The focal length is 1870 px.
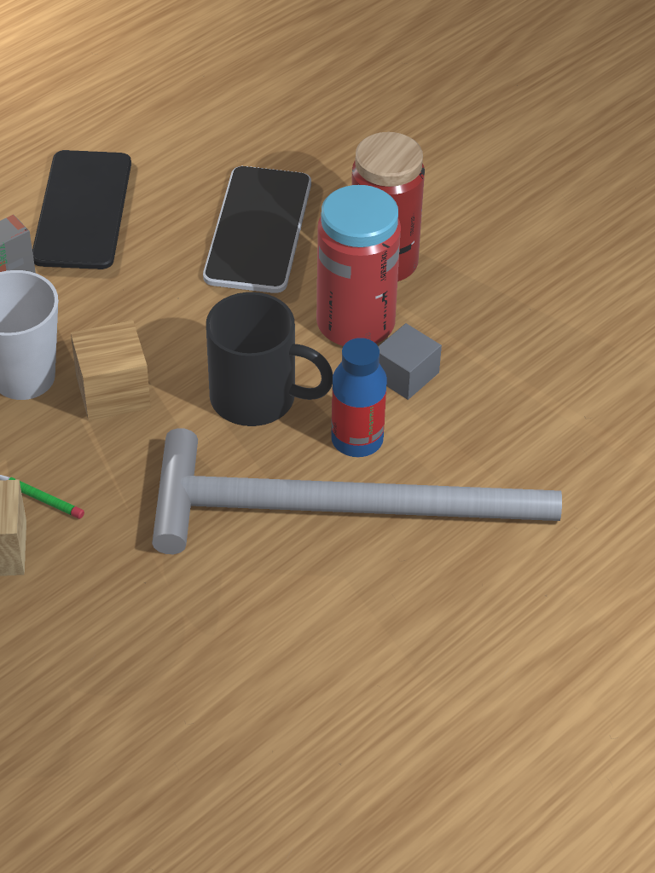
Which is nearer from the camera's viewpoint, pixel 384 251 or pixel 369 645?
pixel 369 645

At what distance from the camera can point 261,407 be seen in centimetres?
156.1

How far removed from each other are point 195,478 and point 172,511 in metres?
0.038

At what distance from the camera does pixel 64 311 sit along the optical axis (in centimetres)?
166.2

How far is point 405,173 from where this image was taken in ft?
5.222

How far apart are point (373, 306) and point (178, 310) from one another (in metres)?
0.185

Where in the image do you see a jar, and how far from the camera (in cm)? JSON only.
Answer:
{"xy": [357, 264], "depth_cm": 155.4}

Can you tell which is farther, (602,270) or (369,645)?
(602,270)

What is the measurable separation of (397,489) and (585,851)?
0.333m

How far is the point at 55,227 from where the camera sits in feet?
5.646

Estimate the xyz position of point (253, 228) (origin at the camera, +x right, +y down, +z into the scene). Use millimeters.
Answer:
(-68, -192, 1724)

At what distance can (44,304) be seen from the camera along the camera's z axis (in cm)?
157.5

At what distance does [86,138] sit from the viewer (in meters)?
1.815

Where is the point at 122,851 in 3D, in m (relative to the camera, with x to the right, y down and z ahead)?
(-0.145, 0.292, 1.317)

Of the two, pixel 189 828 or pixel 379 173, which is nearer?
pixel 189 828

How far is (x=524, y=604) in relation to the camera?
146.1 centimetres

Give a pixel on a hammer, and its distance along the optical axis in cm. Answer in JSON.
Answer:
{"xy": [323, 496], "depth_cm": 149.9}

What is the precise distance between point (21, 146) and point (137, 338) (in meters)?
0.340

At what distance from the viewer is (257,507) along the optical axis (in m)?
1.508
